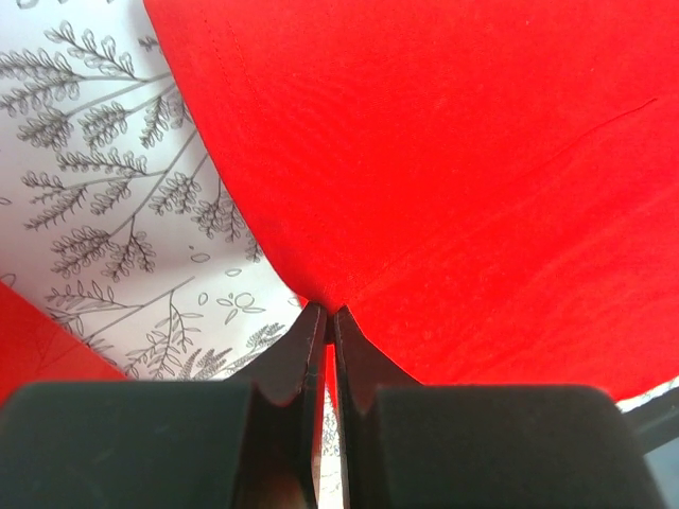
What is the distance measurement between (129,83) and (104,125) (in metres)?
0.016

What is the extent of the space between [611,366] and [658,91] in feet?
0.645

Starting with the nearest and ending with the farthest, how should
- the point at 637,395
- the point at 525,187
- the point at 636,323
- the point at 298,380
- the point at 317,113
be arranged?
the point at 298,380, the point at 317,113, the point at 525,187, the point at 636,323, the point at 637,395

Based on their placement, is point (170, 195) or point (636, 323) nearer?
point (170, 195)

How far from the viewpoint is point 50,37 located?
116mm

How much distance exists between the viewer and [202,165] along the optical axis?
14.7 cm

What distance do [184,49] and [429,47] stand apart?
82mm

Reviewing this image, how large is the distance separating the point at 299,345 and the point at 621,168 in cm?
19.2

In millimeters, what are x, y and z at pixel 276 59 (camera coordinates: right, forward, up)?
(-18, 133, 64)

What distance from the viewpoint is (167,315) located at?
0.580 feet

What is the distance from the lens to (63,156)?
0.133 m

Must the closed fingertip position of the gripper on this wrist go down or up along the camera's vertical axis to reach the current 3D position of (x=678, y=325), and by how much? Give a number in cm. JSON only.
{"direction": "down", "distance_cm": 2.9}

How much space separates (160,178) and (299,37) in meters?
0.067

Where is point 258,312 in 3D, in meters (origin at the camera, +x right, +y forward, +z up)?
(-0.033, 0.190, -0.025)

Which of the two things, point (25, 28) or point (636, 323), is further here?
point (636, 323)

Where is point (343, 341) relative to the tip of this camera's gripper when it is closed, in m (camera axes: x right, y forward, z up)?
(0.004, -0.049, -0.002)

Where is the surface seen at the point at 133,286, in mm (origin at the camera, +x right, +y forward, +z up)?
(-79, 165, -11)

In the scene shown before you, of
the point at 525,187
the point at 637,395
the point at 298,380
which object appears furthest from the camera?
the point at 637,395

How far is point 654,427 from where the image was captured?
41.9 centimetres

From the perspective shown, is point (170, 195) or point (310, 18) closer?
point (310, 18)

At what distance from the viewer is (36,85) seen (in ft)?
0.395

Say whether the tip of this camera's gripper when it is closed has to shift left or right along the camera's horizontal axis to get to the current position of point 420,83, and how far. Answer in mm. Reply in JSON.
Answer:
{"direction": "right", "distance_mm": 34}

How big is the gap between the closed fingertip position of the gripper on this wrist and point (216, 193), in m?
0.059

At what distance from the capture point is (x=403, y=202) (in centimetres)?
17.6

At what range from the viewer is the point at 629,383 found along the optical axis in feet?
1.039

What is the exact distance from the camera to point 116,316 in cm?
17.0

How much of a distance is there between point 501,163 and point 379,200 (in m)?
0.057
